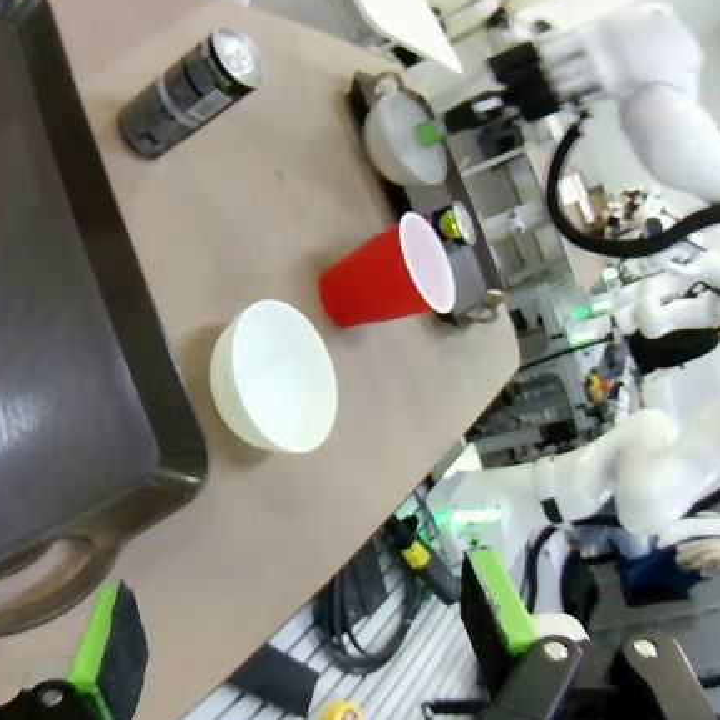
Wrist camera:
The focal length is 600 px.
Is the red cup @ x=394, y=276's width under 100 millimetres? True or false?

true

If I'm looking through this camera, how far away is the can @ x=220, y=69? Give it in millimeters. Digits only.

371

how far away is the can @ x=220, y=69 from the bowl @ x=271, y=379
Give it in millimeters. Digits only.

219

